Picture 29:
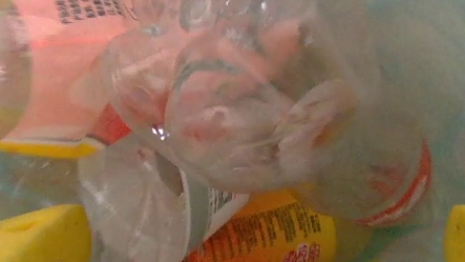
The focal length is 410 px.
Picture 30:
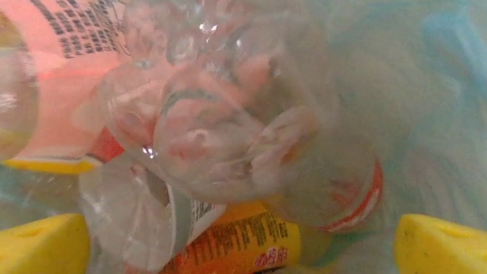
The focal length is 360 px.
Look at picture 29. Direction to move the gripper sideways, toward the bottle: left.
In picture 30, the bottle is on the left.
